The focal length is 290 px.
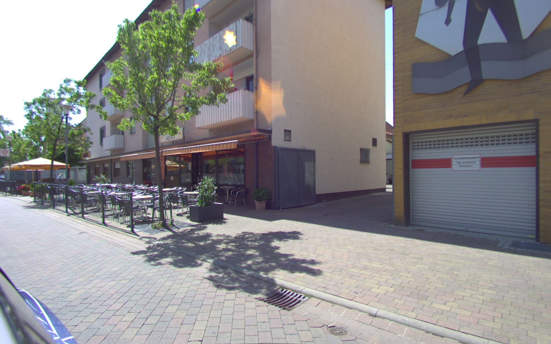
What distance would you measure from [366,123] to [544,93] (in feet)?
36.5

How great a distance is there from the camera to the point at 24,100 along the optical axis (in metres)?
15.7

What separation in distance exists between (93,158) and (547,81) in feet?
123

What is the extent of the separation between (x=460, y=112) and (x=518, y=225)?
105 inches

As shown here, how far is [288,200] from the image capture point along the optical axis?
463 inches

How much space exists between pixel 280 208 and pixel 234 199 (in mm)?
2708

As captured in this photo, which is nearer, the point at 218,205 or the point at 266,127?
the point at 218,205

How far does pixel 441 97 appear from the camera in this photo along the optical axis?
699cm

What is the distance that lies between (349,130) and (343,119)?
2.53 ft

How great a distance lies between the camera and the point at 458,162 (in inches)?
275

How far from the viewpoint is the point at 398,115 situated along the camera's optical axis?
303 inches

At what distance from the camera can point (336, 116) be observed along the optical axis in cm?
1453

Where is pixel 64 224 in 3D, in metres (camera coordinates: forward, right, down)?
(9.13, -6.59, 1.64)

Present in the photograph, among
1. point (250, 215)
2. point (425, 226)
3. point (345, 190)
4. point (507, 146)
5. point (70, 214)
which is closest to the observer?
point (507, 146)

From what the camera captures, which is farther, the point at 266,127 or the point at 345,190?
the point at 345,190

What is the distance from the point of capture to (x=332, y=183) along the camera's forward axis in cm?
1422

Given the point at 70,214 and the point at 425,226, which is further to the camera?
the point at 70,214

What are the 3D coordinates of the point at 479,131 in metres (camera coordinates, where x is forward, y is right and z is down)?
(6.68, 4.85, -0.91)

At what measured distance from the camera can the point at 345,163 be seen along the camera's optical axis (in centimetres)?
1503

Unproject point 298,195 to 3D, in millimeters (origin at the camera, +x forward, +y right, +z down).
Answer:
(12107, 1128, 1002)

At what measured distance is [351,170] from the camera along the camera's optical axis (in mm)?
15480

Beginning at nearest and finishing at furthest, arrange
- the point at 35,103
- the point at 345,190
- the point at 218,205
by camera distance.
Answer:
1. the point at 218,205
2. the point at 345,190
3. the point at 35,103

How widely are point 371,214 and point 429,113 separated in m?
3.95
